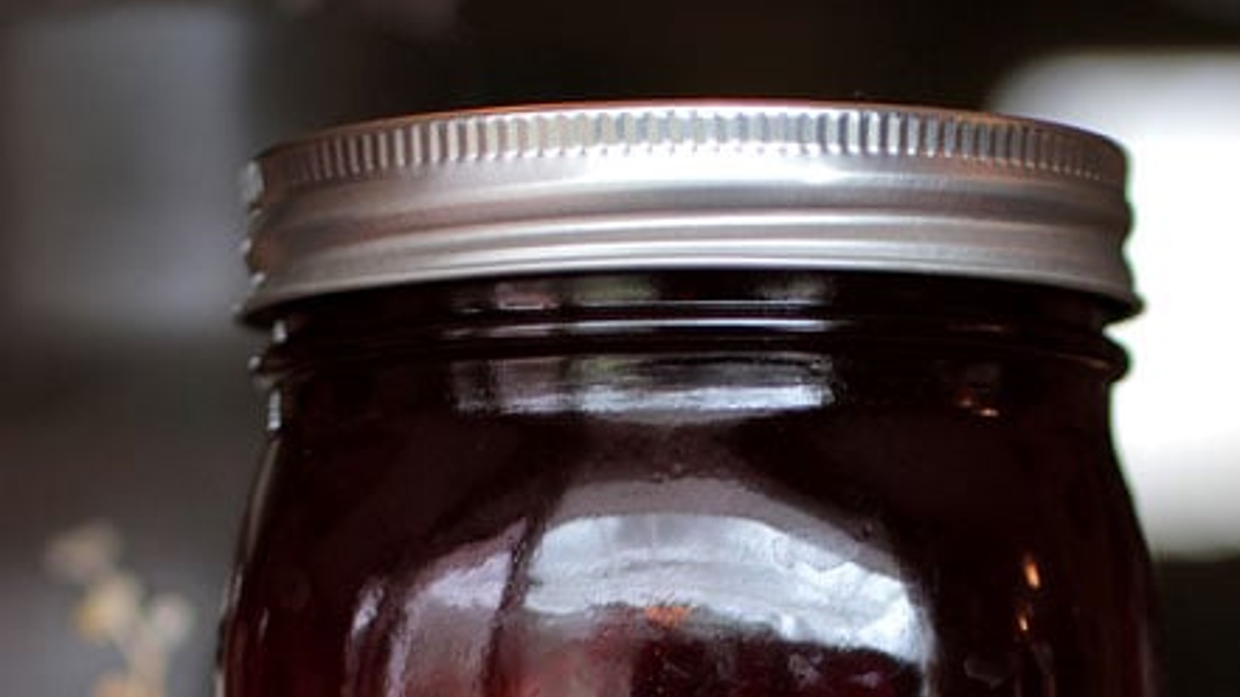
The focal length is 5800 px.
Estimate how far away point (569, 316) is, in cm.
56.9
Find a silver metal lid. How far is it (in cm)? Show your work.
Position in the image: (684, 195)
Opposite edges: (254, 203), (1123, 195)
Size in the image = sqrt((1123 - 254)^2 + (203 - 195)^2) = 869 px
Physical size ≈ 8.5 cm
Depth = focal length * physical size / size in the image = 5800 * 8.5 / 869 = 56.7 cm
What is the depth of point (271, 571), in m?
0.588
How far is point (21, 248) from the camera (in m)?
0.695
